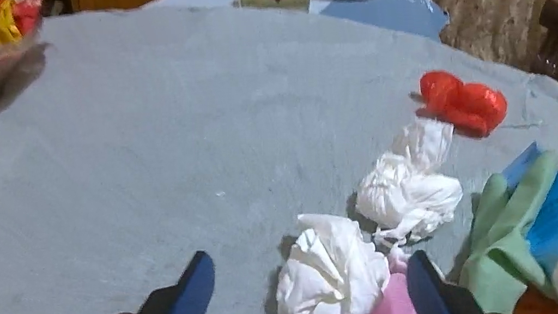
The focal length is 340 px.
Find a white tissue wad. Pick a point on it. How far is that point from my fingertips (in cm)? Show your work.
Where the fingertips would meet: at (310, 262), depth: about 13.1 cm
White tissue wad: at (333, 288), depth: about 12.8 cm
Forward = object depth - fingertip depth = 12.8 - 13.1 = -0.3 cm
Right of the fingertips: about 0.9 cm
Down from the fingertips: about 1.0 cm
Total distance = sqrt(forward^2 + right^2 + down^2) = sqrt((-0.3)^2 + 0.9^2 + 1.0^2) = 1.4 cm
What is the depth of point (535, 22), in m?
1.555
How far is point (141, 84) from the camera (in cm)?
30.3
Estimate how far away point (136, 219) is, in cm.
18.2
